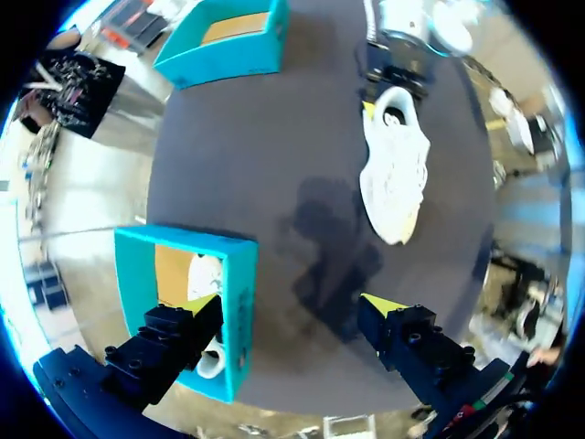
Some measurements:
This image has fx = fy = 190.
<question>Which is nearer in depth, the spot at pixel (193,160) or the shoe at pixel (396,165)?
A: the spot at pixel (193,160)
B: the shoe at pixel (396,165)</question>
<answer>B</answer>
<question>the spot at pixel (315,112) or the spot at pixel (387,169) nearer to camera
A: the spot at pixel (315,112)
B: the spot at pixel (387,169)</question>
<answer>B</answer>
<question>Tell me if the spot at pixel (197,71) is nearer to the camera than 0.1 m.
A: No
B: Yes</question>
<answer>A</answer>
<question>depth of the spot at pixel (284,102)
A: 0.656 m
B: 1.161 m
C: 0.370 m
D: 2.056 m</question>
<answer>C</answer>
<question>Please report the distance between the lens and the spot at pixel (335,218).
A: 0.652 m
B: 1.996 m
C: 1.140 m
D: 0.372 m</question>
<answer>D</answer>
